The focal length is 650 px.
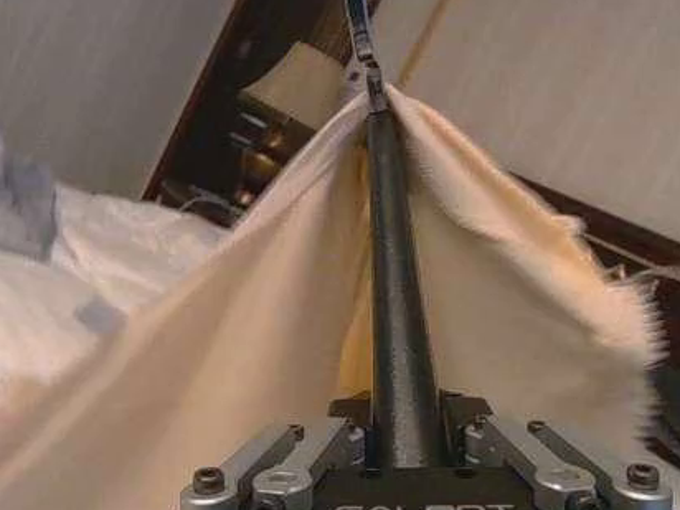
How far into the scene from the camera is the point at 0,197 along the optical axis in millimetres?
1085

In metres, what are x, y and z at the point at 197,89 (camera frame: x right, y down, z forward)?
(-0.815, -0.947, 3.778)

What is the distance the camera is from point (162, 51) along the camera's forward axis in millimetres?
3655

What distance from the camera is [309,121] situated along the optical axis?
8.610 ft

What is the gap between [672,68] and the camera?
6.321ft

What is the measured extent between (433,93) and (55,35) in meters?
1.989

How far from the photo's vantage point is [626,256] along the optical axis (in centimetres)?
182.4

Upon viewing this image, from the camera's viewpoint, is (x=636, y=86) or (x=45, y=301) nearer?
(x=45, y=301)

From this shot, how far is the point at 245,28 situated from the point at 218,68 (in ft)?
0.882

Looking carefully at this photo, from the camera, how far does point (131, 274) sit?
1216 mm

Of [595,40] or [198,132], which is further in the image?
[198,132]

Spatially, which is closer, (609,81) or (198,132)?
(609,81)

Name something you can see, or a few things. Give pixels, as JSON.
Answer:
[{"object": "clothes hanger", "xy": [391, 273]}]

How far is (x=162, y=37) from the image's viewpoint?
3.622m

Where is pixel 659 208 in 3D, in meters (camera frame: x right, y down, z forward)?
(0.930, -0.135, 1.849)

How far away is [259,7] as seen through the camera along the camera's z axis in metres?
3.723

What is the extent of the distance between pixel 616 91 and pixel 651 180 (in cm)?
33.5

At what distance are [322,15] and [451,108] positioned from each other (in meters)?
1.028
